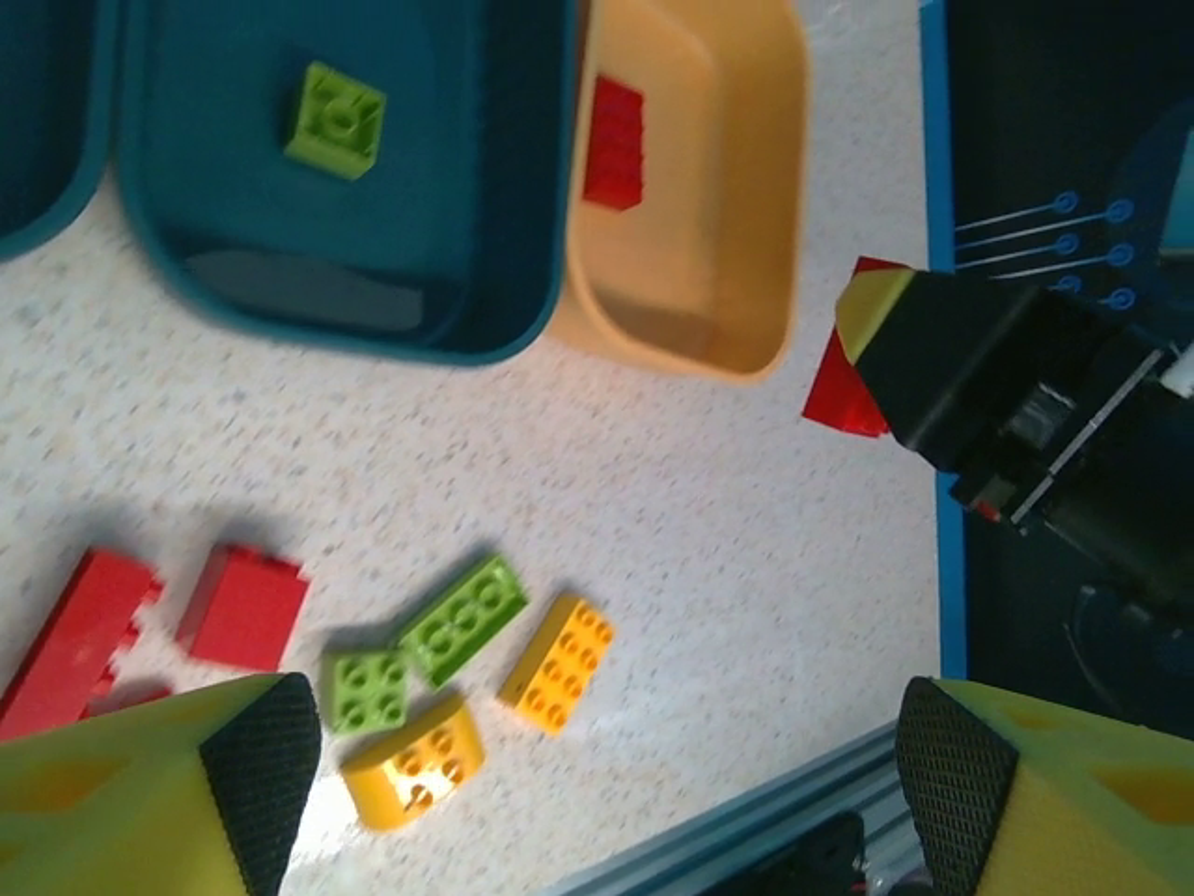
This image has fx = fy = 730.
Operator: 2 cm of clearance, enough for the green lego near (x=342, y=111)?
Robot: no
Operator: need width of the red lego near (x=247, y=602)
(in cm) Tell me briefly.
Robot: Around 3.9 cm across.
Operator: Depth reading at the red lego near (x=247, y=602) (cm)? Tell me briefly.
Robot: I'd estimate 26.4 cm.
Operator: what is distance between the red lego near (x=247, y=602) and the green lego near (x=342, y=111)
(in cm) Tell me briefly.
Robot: Just about 19.9 cm.
